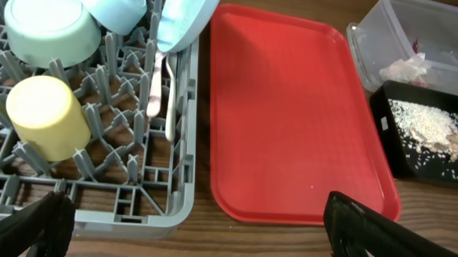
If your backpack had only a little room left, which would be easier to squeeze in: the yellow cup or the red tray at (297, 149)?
the yellow cup
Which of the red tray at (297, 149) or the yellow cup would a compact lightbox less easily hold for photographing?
the red tray
